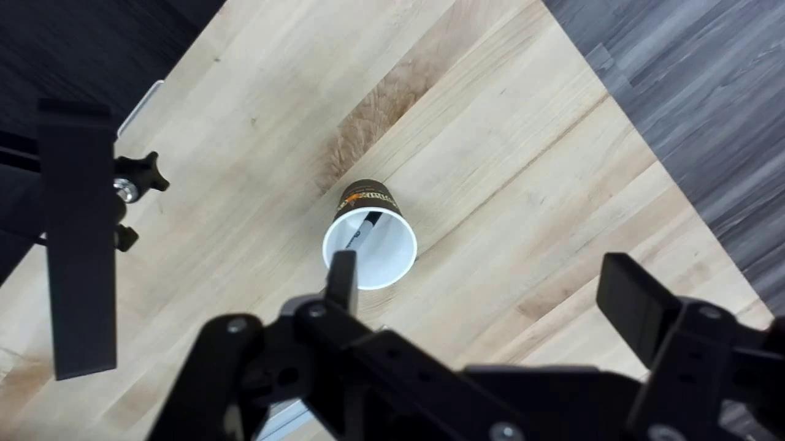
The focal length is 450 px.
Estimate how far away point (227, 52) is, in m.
0.437
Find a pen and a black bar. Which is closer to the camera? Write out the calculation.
Pen: at (363, 231), depth ≈ 45.7 cm
Black bar: at (79, 245), depth ≈ 25.9 cm
Comparison: 25.9 < 45.7
Closer: black bar
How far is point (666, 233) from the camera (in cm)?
57.9
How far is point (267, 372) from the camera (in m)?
0.111
